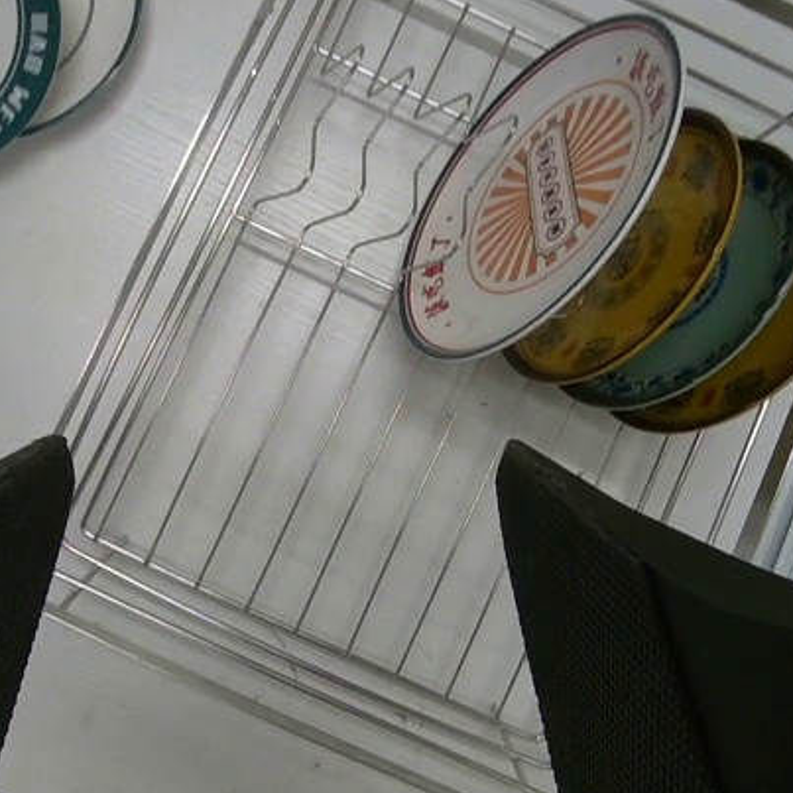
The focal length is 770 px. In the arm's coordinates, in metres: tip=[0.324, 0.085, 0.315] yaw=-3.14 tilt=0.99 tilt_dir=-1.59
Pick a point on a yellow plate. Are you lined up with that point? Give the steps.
Yellow plate: at (658, 270)
Spot straight below the gripper: (284, 448)
Offset right in the picture ≈ 0.172 m
Offset up in the picture ≈ 0.084 m
Picture right, in the arm's axes = (cos(yaw), sin(yaw)) = (cos(-3.14), sin(-3.14)) = (-1.000, -0.002)
Picture up, in the arm's axes = (-sin(yaw), cos(yaw)) = (0.002, -1.000)
Move = offset right × picture right + offset up × picture up = 0.172 × (-1.000, -0.002) + 0.084 × (0.002, -1.000) = (-0.172, -0.084) m
Goal = tip + move = (0.324, 0.085) + (-0.172, -0.084) = (0.152, 0.001) m
Distance to move = √((-0.172)² + (-0.084)²) = 0.191 m
Lined up (within 0.02 m)? 0.191 ≥ 0.02, so no
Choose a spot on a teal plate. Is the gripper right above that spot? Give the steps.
Teal plate: at (740, 298)
Spot straight below the gripper: (284, 448)
Offset right in the picture ≈ 0.205 m
Offset up in the picture ≈ 0.070 m
Picture right, in the arm's axes = (cos(yaw), sin(yaw)) = (cos(-3.14), sin(-3.14)) = (-1.000, -0.002)
Picture up, in the arm's axes = (-sin(yaw), cos(yaw)) = (0.002, -1.000)
Move = offset right × picture right + offset up × picture up = 0.205 × (-1.000, -0.002) + 0.070 × (0.002, -1.000) = (-0.205, -0.070) m
Goal = tip + move = (0.324, 0.085) + (-0.205, -0.070) = (0.119, 0.015) m
Distance to move = √((-0.205)² + (-0.070)²) = 0.217 m
Lined up (within 0.02 m)? 0.217 ≥ 0.02, so no
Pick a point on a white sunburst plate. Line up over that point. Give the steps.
White sunburst plate: at (553, 176)
Spot straight below the gripper: (284, 448)
Offset right in the picture ≈ 0.124 m
Offset up in the picture ≈ 0.129 m
Picture right, in the arm's axes = (cos(yaw), sin(yaw)) = (cos(-3.14), sin(-3.14)) = (-1.000, -0.002)
Picture up, in the arm's axes = (-sin(yaw), cos(yaw)) = (0.002, -1.000)
Move = offset right × picture right + offset up × picture up = 0.124 × (-1.000, -0.002) + 0.129 × (0.002, -1.000) = (-0.124, -0.129) m
Goal = tip + move = (0.324, 0.085) + (-0.124, -0.129) = (0.200, -0.044) m
Distance to move = √((-0.124)² + (-0.129)²) = 0.179 m
Lined up before moving (within 0.02 m)? 0.179 ≥ 0.02, so no
